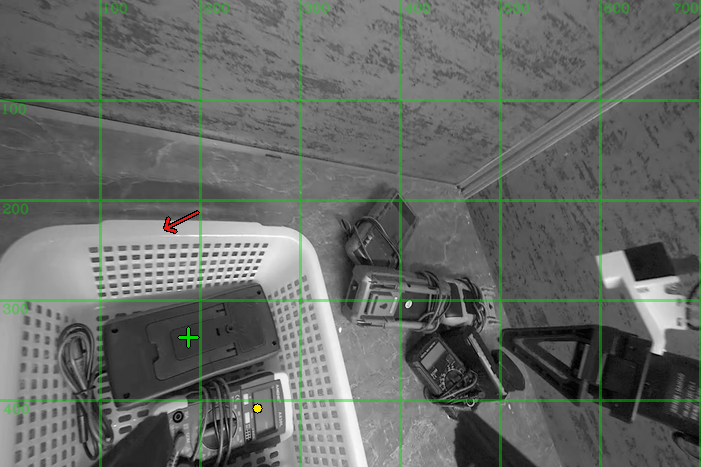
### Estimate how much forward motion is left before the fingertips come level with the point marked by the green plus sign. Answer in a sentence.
Along where the gripper points, the separation between its tips and the point marked by the green plus sign is 17.4 cm.

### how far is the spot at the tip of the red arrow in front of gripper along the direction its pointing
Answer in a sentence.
The spot at the tip of the red arrow lies ahead of the gripper tips, along the gripper axis, by 18.8 cm.

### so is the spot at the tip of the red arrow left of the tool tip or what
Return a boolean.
true

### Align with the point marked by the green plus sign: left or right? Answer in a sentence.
The side of the gripper that the point marked by the green plus sign is on is the left.

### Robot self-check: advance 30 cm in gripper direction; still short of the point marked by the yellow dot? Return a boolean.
false

